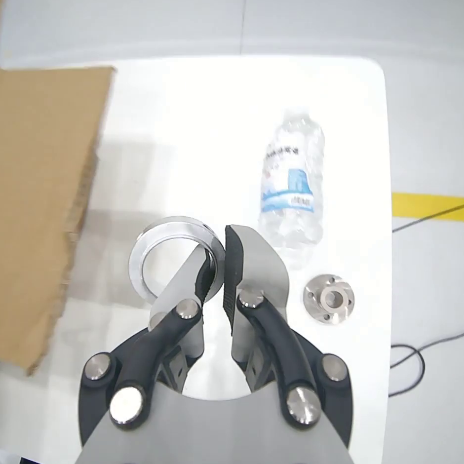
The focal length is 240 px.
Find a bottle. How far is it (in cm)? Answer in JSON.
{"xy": [291, 204], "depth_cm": 23.9}
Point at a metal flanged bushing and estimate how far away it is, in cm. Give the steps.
Location: (328, 297)
Endpoints: (311, 316), (345, 282)
Size in pixels = √((345 - 311)² + (316 - 282)²) = 48 px
True size ≈ 5.6 cm
Depth = focal length × true size / size in pixels = 240 × 5.6 / 48 = 28.0 cm
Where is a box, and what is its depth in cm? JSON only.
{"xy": [6, 147], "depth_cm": 17.1}
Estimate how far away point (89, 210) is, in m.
0.335
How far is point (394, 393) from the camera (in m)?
0.724
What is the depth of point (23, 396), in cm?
30.8
